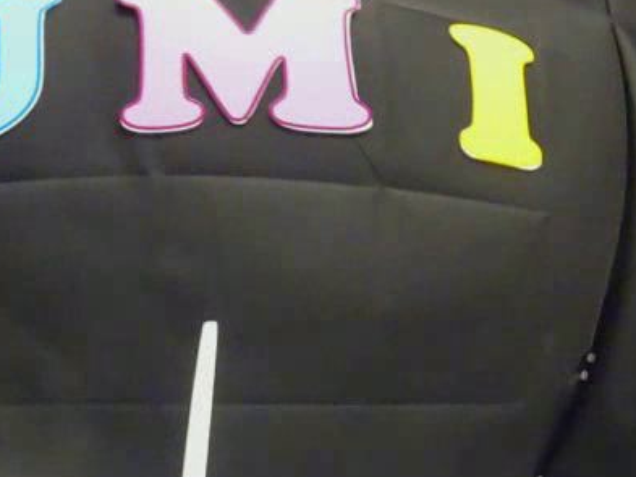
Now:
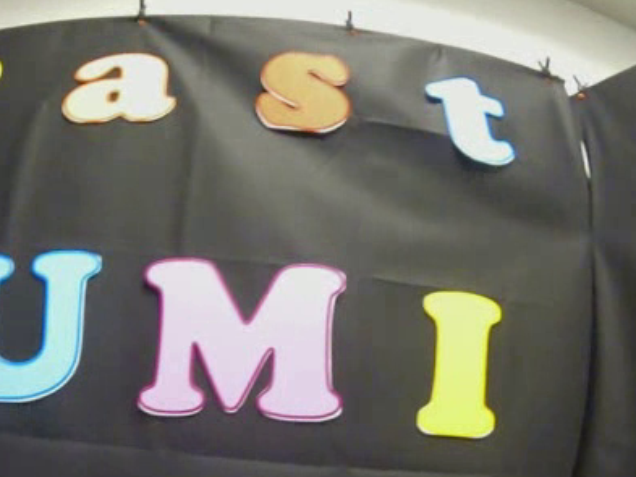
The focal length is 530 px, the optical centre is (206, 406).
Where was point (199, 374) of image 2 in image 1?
[195, 85]
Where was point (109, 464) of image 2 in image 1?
[89, 200]
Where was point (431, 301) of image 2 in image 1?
[458, 31]
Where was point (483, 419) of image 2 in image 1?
[530, 151]
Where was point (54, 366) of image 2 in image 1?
[11, 99]
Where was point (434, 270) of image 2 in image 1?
[456, 7]
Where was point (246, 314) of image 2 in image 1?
[247, 24]
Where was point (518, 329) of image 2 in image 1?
[553, 74]
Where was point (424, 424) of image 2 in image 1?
[468, 147]
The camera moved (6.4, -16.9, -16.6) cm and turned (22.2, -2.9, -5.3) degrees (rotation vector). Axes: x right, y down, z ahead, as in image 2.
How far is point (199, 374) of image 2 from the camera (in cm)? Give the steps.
Match in image 1: (195, 85)
Lens distortion: too large to triangulate
Estimated depth ≈ 91.6 cm
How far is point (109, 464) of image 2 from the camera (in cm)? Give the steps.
Match in image 1: (89, 200)
Lens distortion: too large to triangulate
Estimated depth ≈ 91.3 cm
